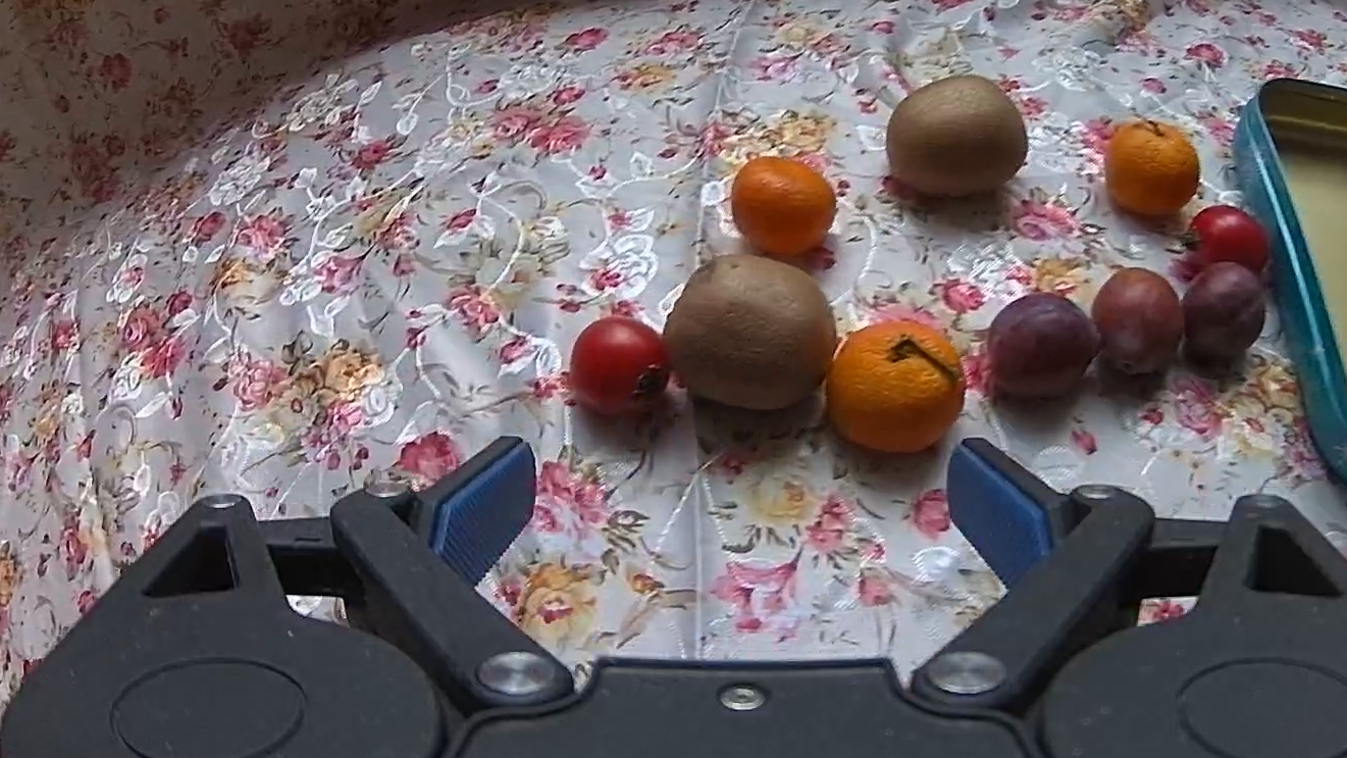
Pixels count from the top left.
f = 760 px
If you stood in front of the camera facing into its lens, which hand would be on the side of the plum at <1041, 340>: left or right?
left

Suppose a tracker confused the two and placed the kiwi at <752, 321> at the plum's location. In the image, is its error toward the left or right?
right

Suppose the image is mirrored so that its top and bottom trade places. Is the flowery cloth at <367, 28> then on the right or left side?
left

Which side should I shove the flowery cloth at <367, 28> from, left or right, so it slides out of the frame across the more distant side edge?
left

